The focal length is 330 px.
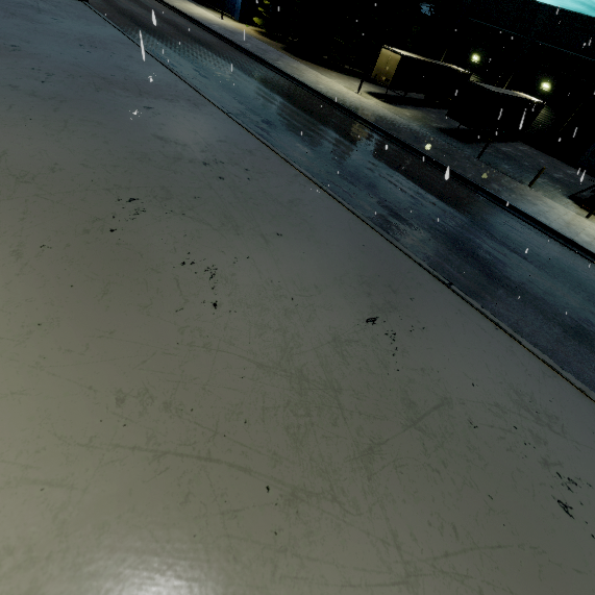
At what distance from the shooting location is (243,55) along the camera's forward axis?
27.1 m

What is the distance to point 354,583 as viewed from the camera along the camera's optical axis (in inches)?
34.4

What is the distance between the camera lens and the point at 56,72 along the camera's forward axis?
263 cm

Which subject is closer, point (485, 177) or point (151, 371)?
point (151, 371)

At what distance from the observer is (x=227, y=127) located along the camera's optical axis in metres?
2.84

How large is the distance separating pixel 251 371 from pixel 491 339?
1320mm

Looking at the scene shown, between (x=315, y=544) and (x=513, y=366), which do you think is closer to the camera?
(x=315, y=544)

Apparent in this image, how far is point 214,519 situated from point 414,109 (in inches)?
1442

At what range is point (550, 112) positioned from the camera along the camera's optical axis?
109 ft

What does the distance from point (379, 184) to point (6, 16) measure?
1372cm

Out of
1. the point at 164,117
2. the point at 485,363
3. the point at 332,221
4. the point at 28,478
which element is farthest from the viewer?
the point at 164,117

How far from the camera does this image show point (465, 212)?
619 inches

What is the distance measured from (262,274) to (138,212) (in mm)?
722

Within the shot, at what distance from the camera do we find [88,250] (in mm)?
1390

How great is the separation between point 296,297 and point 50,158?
1.56 meters

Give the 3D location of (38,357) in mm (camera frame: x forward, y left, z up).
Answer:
(1020, 811, -188)

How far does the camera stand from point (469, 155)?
75.6 feet

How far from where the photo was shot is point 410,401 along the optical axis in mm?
1338

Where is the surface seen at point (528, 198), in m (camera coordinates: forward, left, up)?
(19.54, -13.30, 5.73)

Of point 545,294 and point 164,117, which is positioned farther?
point 545,294

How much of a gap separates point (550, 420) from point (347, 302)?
1009 millimetres

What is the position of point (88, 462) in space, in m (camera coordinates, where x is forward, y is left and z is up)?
(0.87, 0.56, -0.43)

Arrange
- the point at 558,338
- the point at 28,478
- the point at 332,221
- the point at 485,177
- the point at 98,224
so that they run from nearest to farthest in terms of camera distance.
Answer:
the point at 28,478 → the point at 98,224 → the point at 332,221 → the point at 558,338 → the point at 485,177
